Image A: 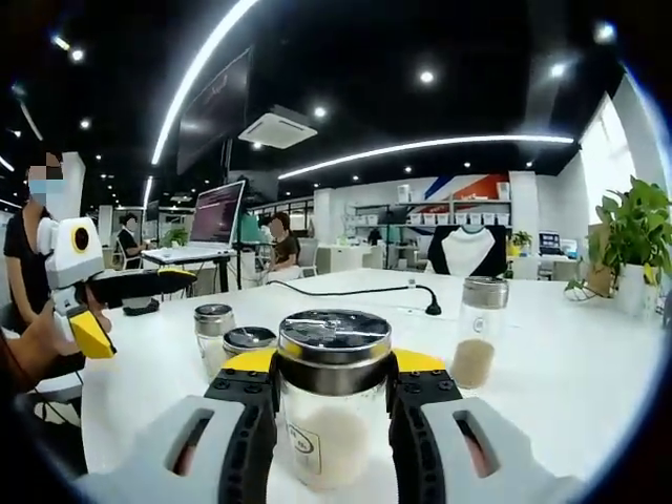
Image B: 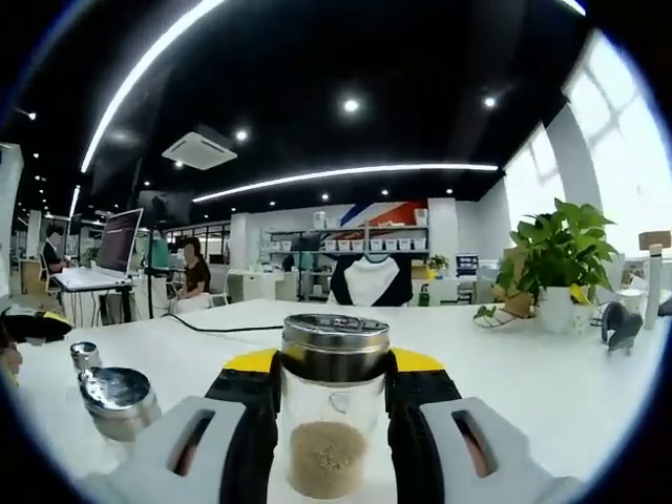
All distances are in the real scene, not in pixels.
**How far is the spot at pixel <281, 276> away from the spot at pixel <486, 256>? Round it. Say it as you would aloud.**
four hundred thirty-one centimetres

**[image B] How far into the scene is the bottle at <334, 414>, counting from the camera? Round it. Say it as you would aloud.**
eight centimetres

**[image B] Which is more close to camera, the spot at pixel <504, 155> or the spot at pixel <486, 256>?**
the spot at pixel <504, 155>

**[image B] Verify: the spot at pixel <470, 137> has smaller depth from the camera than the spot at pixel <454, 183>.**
yes

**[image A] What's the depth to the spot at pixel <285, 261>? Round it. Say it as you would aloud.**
two hundred thirty-six centimetres

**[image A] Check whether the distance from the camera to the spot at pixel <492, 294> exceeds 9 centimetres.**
yes

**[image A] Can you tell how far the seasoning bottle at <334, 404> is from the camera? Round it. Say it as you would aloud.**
eight centimetres

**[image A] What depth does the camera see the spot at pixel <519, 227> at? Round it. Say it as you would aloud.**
three hundred thirty-five centimetres

